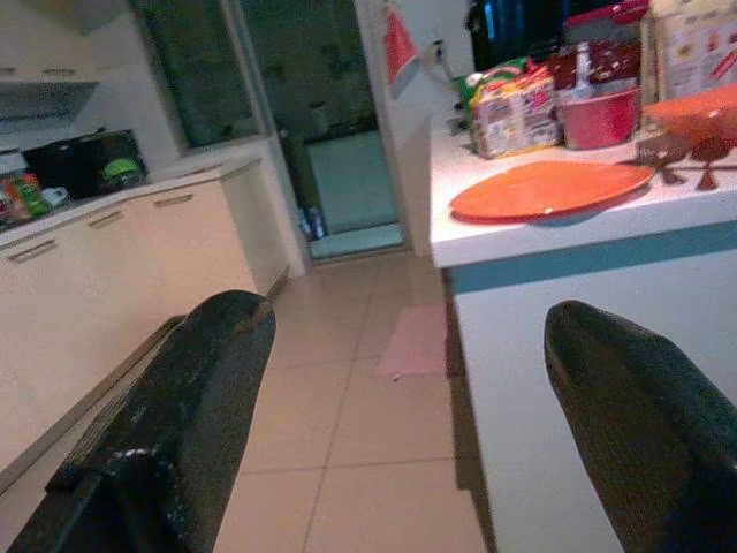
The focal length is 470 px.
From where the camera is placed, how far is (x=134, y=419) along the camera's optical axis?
6.1 cm

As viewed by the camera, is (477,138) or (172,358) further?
(477,138)

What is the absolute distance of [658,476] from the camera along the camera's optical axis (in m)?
0.066

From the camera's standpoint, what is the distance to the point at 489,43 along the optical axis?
3.258ft

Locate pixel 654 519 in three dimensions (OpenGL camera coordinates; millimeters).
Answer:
(40, -35, -67)

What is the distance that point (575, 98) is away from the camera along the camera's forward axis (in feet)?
2.777

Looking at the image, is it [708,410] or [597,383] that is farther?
[597,383]

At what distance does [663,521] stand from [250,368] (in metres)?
0.069

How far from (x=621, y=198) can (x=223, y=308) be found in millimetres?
527

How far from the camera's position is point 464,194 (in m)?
0.641

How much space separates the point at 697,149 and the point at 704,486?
693mm

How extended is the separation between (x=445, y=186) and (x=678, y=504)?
751 mm

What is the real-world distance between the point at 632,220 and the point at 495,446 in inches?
14.25

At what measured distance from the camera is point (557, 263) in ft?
1.756

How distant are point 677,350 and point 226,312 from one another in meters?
0.075

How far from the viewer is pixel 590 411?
8.6 cm

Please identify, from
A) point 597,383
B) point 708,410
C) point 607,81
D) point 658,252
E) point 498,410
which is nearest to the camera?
point 708,410

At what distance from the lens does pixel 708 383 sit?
0.067 meters

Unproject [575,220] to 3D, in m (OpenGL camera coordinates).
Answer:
(0.214, 0.058, -0.496)

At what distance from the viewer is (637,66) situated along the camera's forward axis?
799 mm

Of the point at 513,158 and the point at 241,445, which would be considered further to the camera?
the point at 513,158

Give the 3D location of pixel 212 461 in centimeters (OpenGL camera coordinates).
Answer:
(-2.4, -2.8, -6.9)

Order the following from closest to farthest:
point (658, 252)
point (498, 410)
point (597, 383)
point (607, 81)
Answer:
1. point (597, 383)
2. point (658, 252)
3. point (498, 410)
4. point (607, 81)
